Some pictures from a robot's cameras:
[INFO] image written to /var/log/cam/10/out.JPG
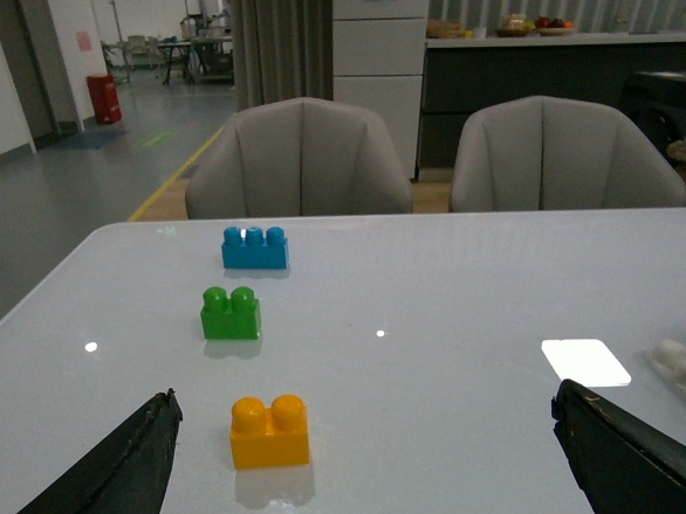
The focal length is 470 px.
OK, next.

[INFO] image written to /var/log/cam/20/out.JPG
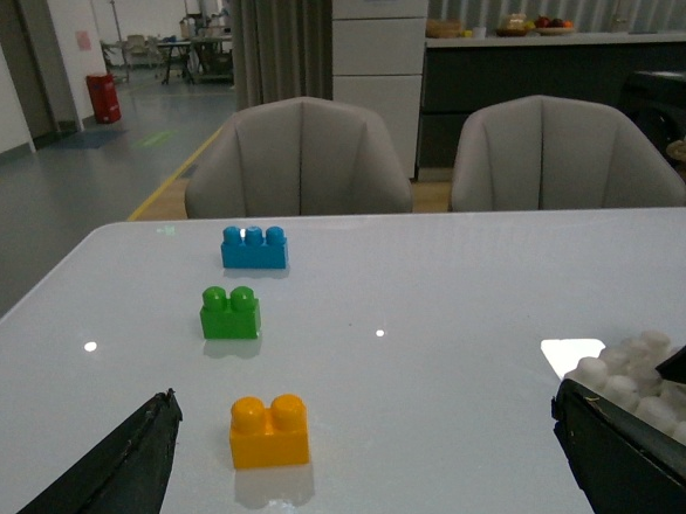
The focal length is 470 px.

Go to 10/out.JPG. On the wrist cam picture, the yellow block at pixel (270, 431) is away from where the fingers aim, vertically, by 218 millimetres down.
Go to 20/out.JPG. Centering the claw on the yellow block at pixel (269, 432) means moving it 41 millimetres left and 218 millimetres down.
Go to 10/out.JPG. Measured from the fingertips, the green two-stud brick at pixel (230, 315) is 444 millimetres away.
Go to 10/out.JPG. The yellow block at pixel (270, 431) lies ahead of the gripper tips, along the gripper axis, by 189 millimetres.
